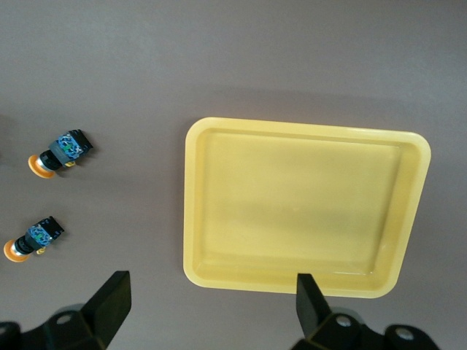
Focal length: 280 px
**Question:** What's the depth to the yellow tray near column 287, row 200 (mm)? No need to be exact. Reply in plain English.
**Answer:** Roughly 431mm.

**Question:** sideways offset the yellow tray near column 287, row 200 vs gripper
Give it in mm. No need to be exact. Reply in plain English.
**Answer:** From here, 93mm to the right.

